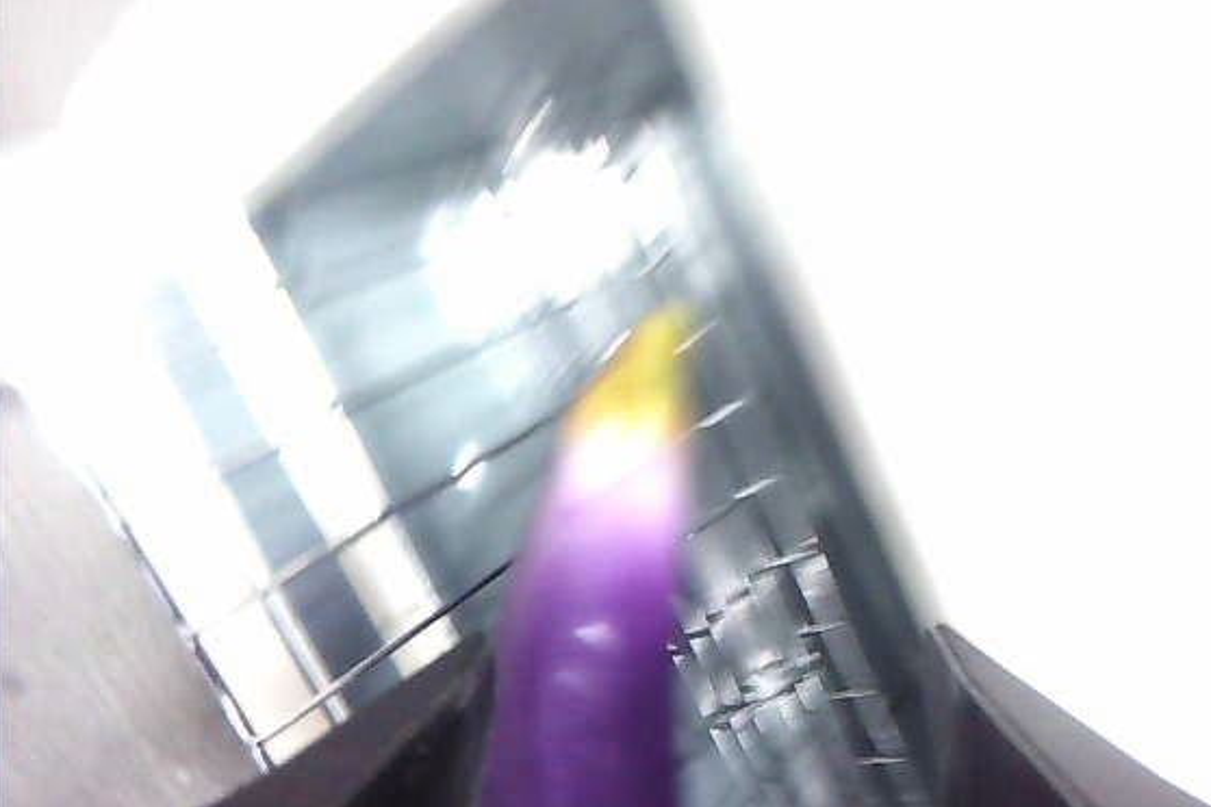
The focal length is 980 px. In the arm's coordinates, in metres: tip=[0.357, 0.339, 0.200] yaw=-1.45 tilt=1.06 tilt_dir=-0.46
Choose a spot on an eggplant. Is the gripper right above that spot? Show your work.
Eggplant: pixel (578, 714)
Where the gripper would land: (195, 767)
Offset right in the picture ≈ 0.023 m
Offset up in the picture ≈ 0.002 m
Picture right, in the arm's axes = (cos(yaw), sin(yaw)) = (cos(-1.45), sin(-1.45)) = (0.121, -0.993)
Picture up, in the arm's axes = (-sin(yaw), cos(yaw)) = (0.993, 0.121)
Move = offset right * picture right + offset up * picture up = 0.023 * (0.121, -0.993) + 0.002 * (0.993, 0.121) = (0.005, -0.023) m
Target = tip + move = (0.357, 0.339) + (0.005, -0.023) = (0.362, 0.316) m
Length of the move = sqrt(0.005^2 + (-0.023)^2) = 0.024 m
Lined up (within 0.02 m)? 0.024 >= 0.02, so no
